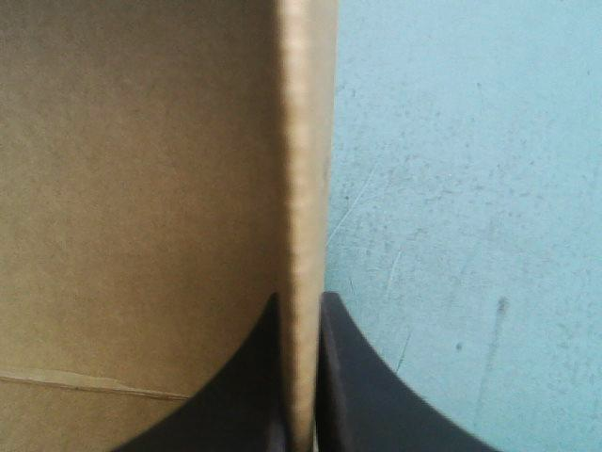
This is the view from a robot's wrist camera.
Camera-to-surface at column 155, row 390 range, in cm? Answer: 20.6 cm.
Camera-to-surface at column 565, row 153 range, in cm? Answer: 31.1 cm.
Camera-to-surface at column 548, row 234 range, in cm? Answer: 30.4 cm.
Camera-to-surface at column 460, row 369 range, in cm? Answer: 29.1 cm.
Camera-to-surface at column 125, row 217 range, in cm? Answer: 17.9 cm.
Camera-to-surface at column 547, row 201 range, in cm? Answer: 30.7 cm.
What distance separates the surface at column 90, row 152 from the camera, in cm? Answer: 17.1 cm.
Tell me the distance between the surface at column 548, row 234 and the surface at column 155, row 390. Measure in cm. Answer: 25.3 cm.
